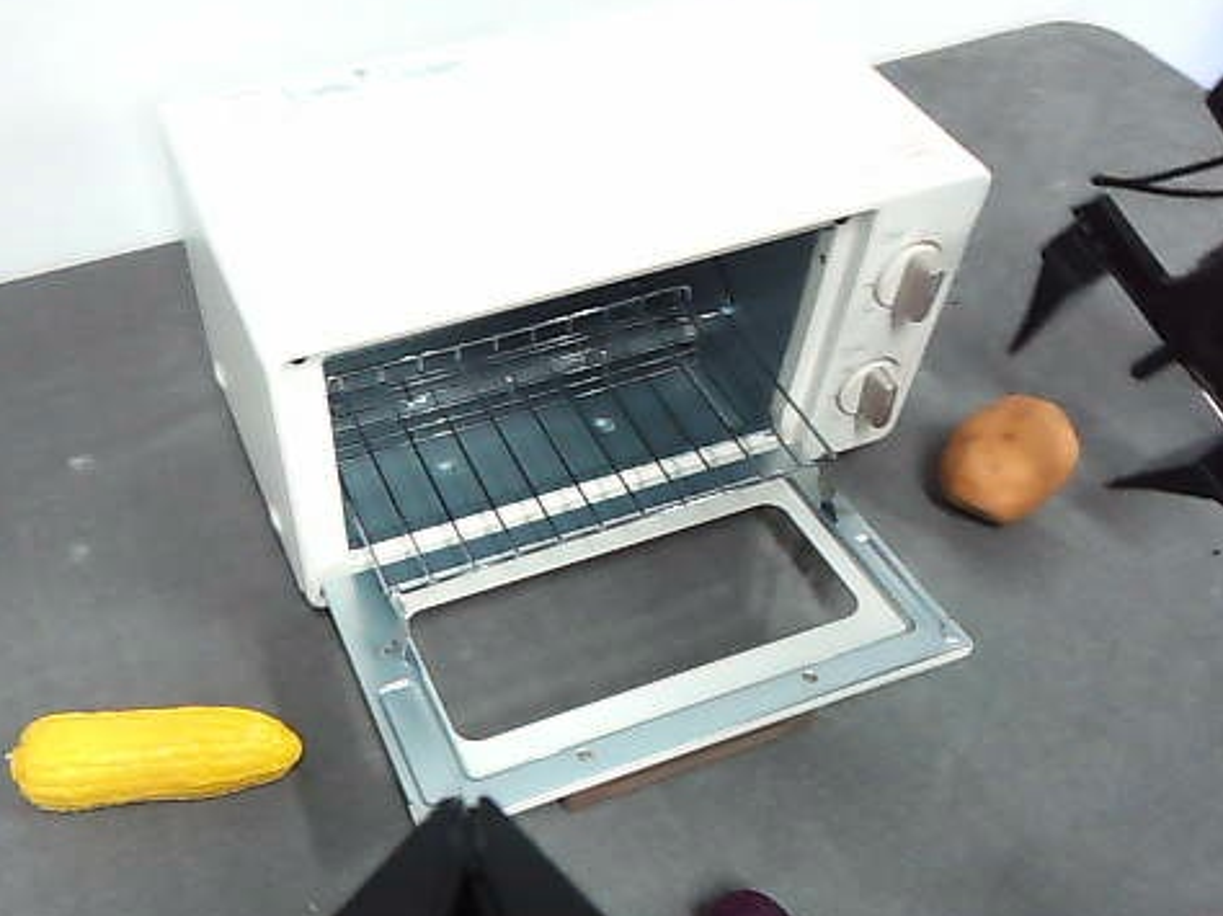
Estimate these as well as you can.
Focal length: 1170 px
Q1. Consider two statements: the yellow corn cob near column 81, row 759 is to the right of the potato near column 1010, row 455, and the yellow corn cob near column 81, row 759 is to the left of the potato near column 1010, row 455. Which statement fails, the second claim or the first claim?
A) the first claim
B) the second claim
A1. A)

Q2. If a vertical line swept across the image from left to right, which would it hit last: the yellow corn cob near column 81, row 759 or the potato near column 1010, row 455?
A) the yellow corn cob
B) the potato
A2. B)

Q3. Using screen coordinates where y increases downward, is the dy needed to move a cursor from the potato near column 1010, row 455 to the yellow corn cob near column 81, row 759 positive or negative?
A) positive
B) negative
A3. A)

